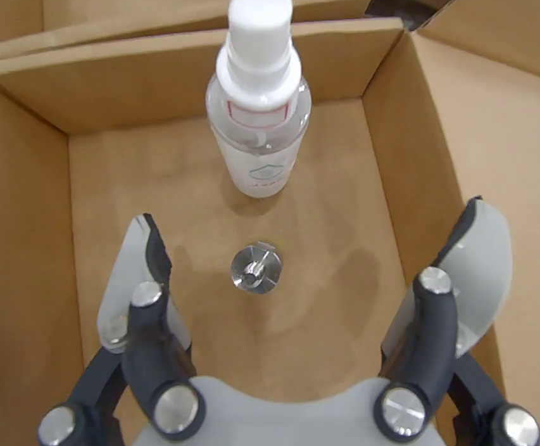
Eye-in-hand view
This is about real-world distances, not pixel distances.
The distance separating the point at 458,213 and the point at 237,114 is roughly 12.0 centimeters.
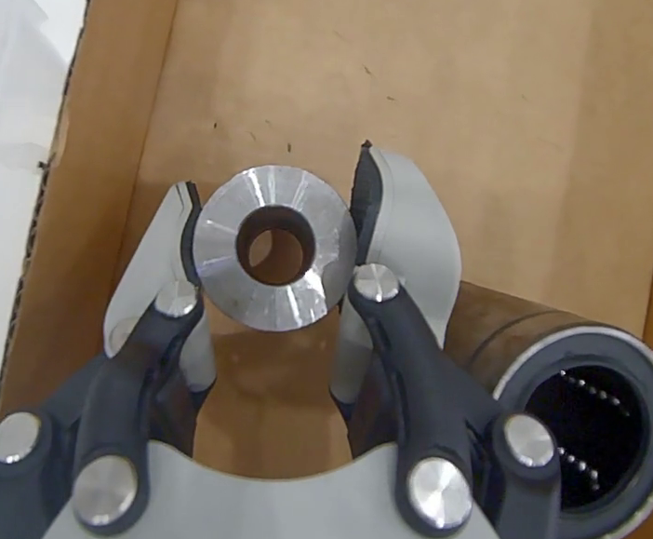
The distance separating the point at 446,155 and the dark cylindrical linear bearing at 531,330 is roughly 7.9 centimeters.
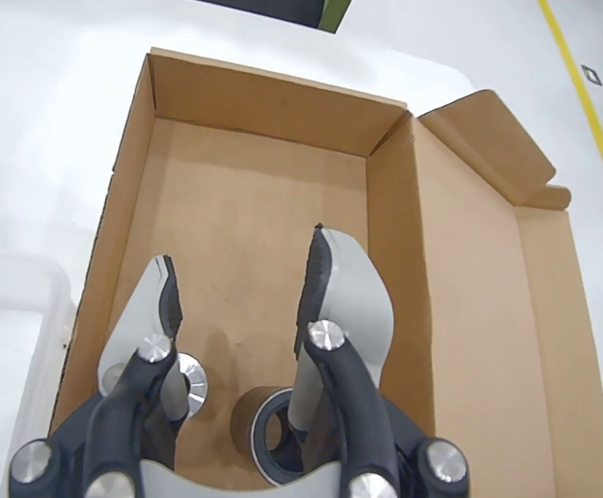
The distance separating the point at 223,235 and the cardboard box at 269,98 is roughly 11.8 centimeters.
